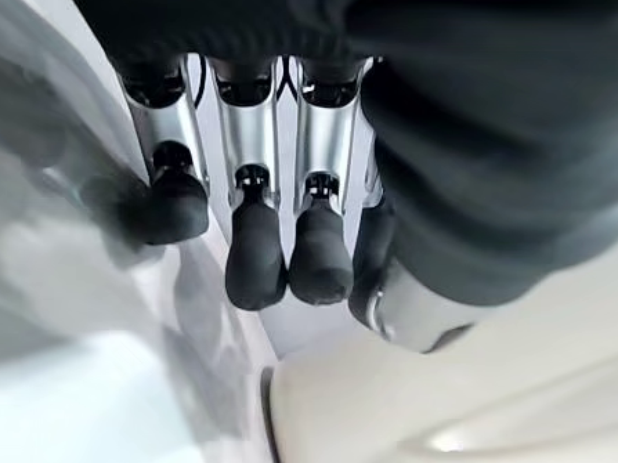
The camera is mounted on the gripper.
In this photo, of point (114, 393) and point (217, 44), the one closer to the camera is point (217, 44).
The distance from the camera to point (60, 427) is 82mm.
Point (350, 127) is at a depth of 125mm.
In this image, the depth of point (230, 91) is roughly 124mm.
